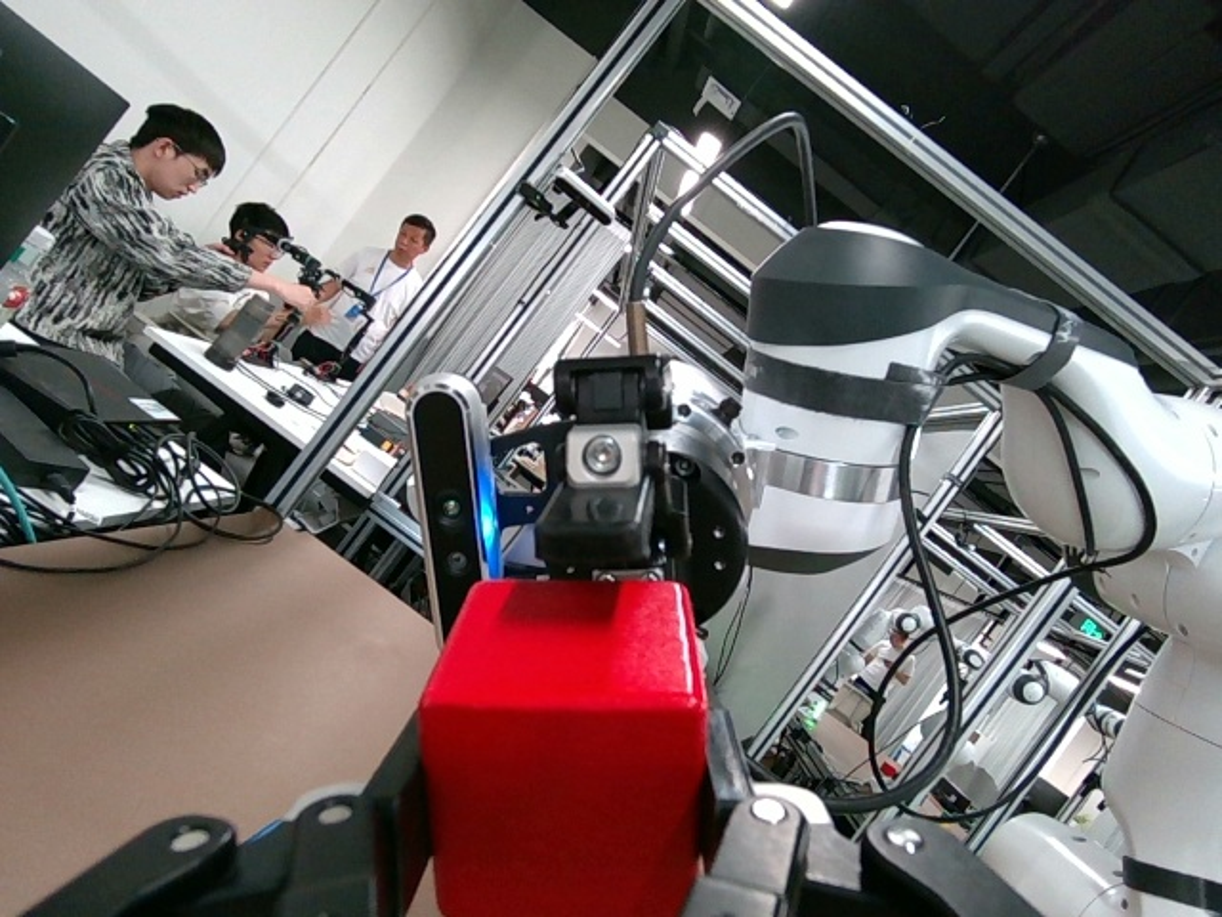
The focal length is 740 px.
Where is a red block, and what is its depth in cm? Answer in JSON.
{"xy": [562, 705], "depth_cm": 12.6}
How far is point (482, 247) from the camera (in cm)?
118.3
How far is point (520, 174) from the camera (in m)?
1.15
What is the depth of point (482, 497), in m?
0.18
